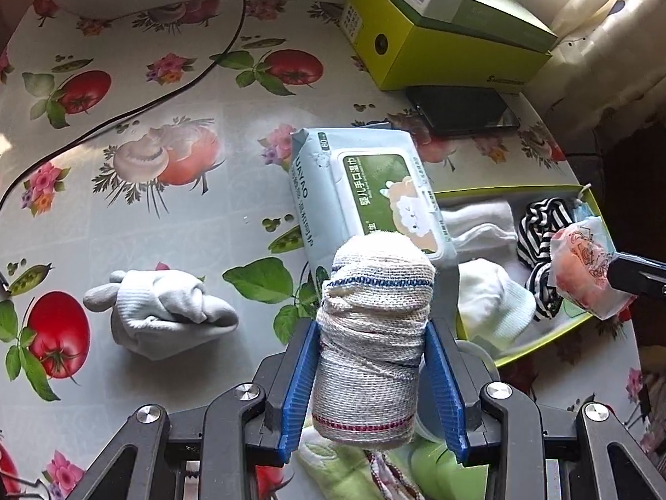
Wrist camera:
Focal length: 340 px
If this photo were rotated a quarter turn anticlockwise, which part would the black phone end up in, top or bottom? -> Top.
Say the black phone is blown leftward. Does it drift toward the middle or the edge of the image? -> The middle.
